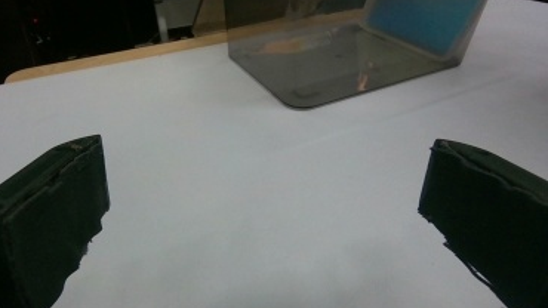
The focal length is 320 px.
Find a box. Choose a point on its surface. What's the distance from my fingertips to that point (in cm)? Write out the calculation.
Where the fingertips would meet: pixel (261, 159), depth ~ 11.4 cm
Box: pixel (345, 27), depth ~ 26.1 cm
Ahead = object depth - fingertip depth = 26.1 - 11.4 = 14.7 cm
Right of the fingertips ~ 8.1 cm
Down from the fingertips ~ -9.8 cm
Straight-line distance = sqrt(ahead**2 + right**2 + down**2) = sqrt(14.7**2 + 8.1**2 + (-9.8)**2) = 19.4 cm
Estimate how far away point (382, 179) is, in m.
0.218
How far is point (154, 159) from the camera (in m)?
0.249
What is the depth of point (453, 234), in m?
0.084
